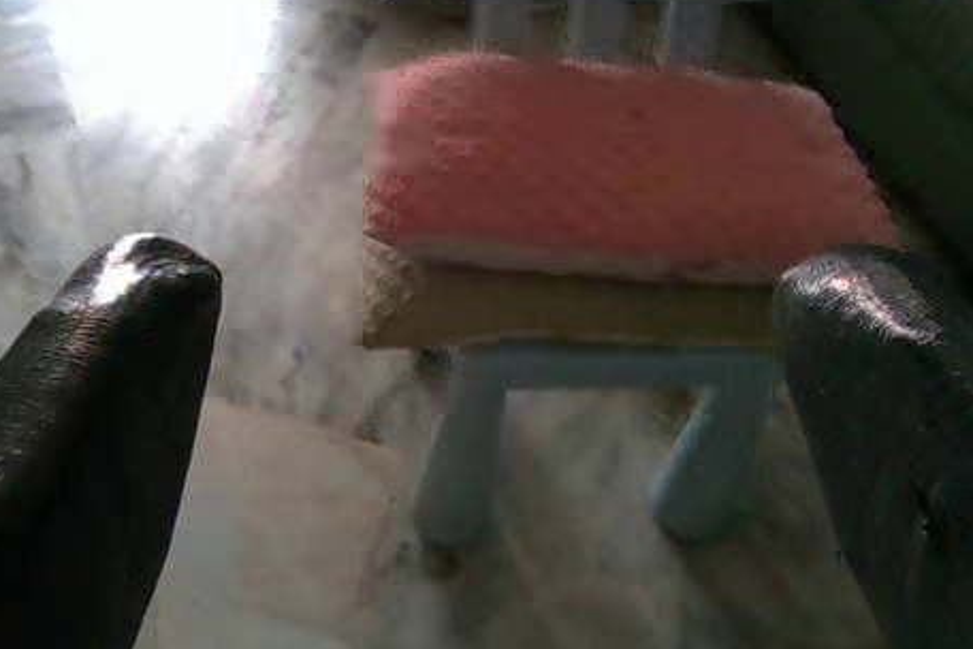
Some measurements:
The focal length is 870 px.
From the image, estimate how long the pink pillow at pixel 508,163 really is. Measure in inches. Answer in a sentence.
The real-world length of the pink pillow at pixel 508,163 comes to approximately 16.1in.
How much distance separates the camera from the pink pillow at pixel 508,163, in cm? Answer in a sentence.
In camera coordinates, the pink pillow at pixel 508,163 has a depth of 67.4cm.
